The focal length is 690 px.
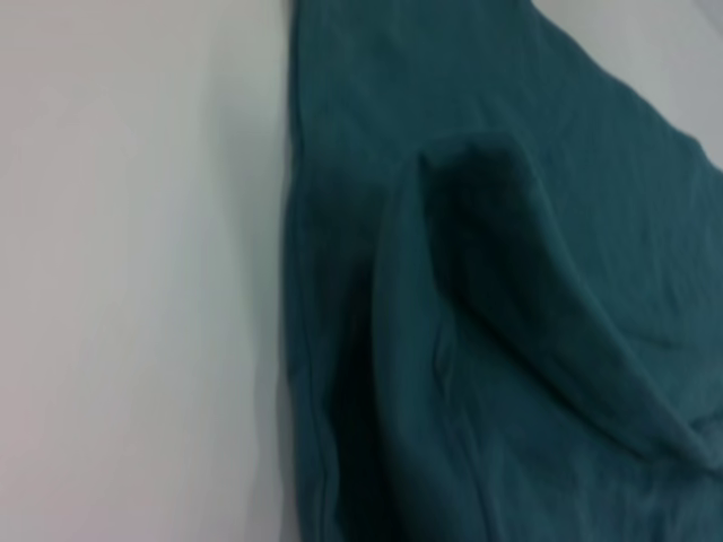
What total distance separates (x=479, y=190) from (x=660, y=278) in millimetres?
236

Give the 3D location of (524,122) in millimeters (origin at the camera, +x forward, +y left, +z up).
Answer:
(406, -100, 90)

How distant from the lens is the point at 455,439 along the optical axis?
0.787 feet

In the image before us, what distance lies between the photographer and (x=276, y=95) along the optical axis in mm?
268

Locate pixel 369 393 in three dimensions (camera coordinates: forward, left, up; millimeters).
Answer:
(223, -5, -38)

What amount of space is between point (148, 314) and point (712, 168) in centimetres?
58.0

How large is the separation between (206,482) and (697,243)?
1.475 ft

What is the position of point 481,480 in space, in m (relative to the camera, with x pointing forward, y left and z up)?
(0.240, -0.044, -0.071)

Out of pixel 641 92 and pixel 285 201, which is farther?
pixel 641 92

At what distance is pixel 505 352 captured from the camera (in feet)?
0.923

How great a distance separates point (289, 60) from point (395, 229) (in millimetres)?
91

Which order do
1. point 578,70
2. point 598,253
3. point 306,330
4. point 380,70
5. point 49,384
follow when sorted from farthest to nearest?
point 578,70, point 598,253, point 380,70, point 306,330, point 49,384

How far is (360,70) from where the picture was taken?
12.25 inches

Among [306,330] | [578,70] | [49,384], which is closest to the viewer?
[49,384]

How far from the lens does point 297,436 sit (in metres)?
0.203

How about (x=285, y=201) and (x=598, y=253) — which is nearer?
(x=285, y=201)

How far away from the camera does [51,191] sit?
0.186 meters

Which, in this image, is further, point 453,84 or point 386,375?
point 453,84

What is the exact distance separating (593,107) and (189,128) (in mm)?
354

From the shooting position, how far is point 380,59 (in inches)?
12.82

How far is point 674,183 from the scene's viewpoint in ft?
1.757

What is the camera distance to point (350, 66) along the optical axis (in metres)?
0.307

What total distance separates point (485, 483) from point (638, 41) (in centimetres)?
56.3
